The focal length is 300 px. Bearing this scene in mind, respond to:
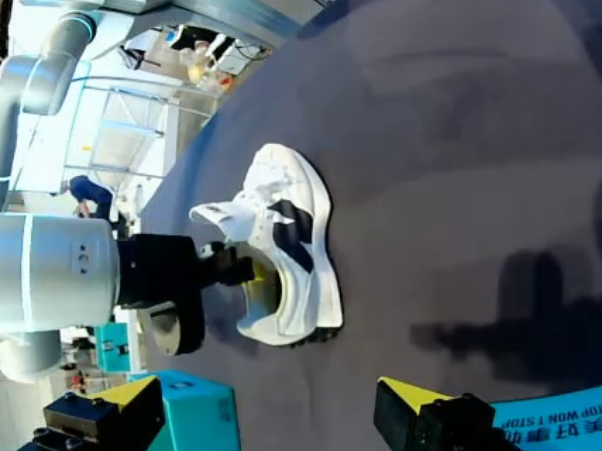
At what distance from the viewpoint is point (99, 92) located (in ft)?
8.579

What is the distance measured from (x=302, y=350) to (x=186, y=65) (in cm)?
271.7

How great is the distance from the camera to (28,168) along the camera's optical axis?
54.65 inches

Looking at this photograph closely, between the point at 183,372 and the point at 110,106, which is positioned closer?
the point at 183,372

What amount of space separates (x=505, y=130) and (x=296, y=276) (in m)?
0.286

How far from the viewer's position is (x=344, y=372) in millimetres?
342

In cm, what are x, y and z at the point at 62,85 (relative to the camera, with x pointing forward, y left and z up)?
(40.5, 45.4, 30.9)

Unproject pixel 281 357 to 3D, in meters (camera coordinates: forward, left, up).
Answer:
(0.427, 0.028, -0.202)

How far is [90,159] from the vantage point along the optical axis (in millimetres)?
3141

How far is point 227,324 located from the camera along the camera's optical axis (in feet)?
1.789

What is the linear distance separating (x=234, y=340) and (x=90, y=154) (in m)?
3.941

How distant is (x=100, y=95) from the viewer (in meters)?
2.656

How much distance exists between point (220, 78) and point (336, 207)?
2.435 m

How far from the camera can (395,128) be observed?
34.2 cm

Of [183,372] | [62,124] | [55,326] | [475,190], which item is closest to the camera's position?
[55,326]

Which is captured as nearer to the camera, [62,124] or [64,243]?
[64,243]

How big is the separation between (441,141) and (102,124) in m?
3.672

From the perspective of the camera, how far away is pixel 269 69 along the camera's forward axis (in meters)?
0.554

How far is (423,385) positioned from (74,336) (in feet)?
14.598

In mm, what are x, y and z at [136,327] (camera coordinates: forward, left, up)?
(1395, 910, -546)

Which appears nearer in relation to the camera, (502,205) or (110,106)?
(502,205)

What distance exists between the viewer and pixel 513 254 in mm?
228

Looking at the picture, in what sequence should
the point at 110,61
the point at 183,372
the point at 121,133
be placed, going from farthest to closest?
the point at 121,133
the point at 110,61
the point at 183,372
